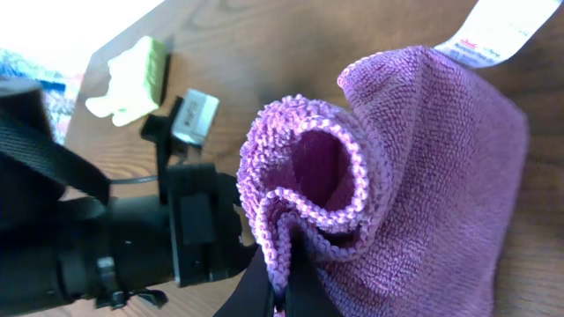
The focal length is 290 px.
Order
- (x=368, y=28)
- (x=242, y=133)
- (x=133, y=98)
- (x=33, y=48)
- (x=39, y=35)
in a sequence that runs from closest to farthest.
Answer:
(x=368, y=28), (x=242, y=133), (x=133, y=98), (x=39, y=35), (x=33, y=48)

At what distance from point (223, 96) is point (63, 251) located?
23.4cm

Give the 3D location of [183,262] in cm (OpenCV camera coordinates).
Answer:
(-4.9, 5.5, 14.7)

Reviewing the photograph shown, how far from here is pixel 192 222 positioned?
0.504ft

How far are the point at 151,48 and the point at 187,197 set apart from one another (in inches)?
14.63

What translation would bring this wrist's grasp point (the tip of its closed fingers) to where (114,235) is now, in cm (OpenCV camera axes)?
(-9.1, 0.9, 6.2)

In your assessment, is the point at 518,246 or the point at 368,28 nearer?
the point at 518,246

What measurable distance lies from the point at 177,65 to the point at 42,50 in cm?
73.9

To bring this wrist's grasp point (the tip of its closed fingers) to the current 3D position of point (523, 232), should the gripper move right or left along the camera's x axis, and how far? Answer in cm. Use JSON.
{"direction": "right", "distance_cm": 12.7}

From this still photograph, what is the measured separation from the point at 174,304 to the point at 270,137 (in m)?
0.297

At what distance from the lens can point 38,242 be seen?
5.66 inches

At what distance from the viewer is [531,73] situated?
0.524 feet

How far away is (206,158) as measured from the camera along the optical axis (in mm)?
332

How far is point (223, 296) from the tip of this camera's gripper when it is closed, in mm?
202

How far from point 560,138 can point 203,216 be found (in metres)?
0.191

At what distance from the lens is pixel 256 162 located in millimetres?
88

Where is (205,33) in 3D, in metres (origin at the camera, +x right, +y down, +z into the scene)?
(-0.105, -0.177, 0.406)

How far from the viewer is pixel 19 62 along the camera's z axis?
0.860 m

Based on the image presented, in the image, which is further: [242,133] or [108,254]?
[242,133]

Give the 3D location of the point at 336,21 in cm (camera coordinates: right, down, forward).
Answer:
(5.2, -12.4, 26.0)

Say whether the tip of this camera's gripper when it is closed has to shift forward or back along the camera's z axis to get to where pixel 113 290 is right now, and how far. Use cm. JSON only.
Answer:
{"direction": "forward", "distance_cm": 5.9}

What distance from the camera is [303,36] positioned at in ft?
0.923

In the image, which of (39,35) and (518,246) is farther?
(39,35)

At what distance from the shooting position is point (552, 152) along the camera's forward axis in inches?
5.78

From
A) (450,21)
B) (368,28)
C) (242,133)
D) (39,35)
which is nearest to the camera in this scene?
(450,21)

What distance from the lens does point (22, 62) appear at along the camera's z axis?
86.3cm

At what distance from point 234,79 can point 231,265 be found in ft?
0.755
